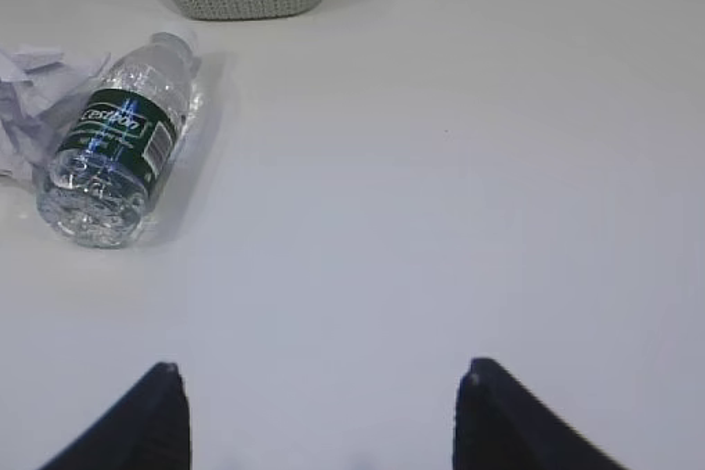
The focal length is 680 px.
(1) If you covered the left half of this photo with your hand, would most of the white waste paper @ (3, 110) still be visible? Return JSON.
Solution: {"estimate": "no"}
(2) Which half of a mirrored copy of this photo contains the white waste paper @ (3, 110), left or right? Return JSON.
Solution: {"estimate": "right"}
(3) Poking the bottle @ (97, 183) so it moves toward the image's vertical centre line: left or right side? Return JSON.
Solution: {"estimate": "left"}
